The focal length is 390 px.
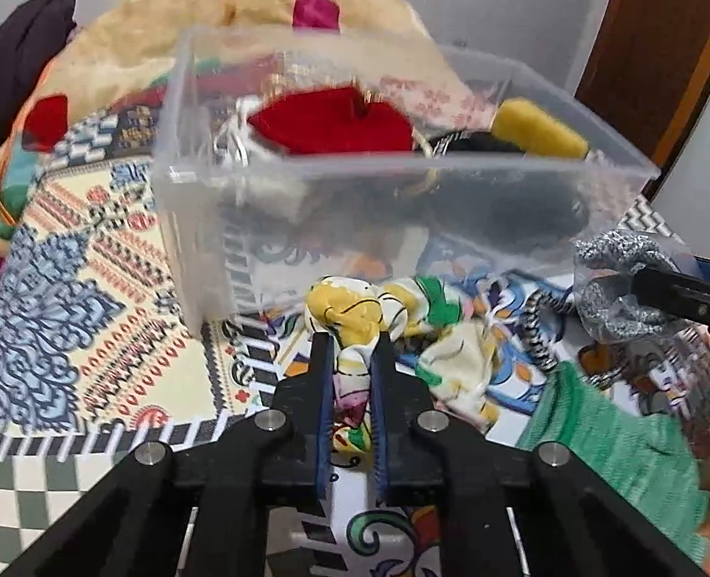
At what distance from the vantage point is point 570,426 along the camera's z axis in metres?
0.13

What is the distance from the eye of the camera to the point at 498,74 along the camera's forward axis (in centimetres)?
26.4

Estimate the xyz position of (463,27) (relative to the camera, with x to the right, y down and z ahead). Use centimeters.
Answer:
(49.6, -115.4, 142.6)

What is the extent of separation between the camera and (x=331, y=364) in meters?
0.11

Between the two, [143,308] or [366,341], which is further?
[143,308]

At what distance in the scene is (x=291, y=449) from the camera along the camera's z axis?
2.95 inches

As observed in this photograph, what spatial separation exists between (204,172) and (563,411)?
0.15 meters

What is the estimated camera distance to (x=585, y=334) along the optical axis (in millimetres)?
182

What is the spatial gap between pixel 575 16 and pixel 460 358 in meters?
2.28

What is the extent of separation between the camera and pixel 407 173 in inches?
4.63

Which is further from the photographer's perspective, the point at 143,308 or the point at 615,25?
the point at 615,25

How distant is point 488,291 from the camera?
0.630ft

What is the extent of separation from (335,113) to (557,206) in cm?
11.5

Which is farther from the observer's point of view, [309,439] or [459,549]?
[309,439]

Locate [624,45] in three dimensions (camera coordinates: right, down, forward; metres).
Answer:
(1.411, -1.204, 1.373)

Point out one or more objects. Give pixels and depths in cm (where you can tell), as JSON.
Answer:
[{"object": "clear plastic bin", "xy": [201, 229]}, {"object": "red pouch", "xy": [334, 131], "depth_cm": 16.7}, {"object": "green knit cloth", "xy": [607, 447], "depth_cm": 12.0}, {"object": "yellow floral cloth", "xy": [353, 312], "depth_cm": 12.4}, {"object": "clear bag", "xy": [614, 293]}, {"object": "yellow sponge", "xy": [537, 127], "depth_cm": 20.8}]

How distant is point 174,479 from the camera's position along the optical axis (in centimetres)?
6.6

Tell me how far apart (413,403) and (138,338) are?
11.3cm
